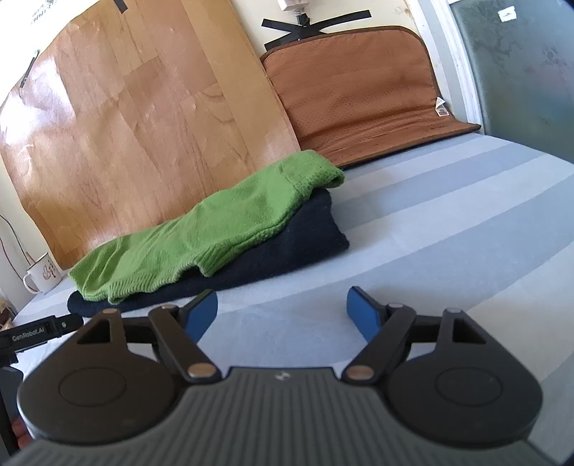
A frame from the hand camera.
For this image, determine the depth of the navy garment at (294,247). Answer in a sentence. Measured from the camera, the navy garment at (294,247) is 19.4 cm away.
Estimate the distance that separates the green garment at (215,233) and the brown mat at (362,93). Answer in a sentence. The actual distance between the green garment at (215,233) and the brown mat at (362,93) is close to 37.7 cm.
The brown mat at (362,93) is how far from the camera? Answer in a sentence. The brown mat at (362,93) appears at a camera distance of 42.9 cm.
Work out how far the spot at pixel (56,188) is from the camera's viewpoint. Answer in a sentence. From the look of it, the spot at pixel (56,188) is 49.6 cm from the camera.
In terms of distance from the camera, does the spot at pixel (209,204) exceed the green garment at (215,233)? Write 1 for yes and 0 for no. 1
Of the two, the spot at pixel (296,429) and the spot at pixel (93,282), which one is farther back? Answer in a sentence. Depth comparison of the spot at pixel (296,429) and the spot at pixel (93,282): the farther is the spot at pixel (93,282).
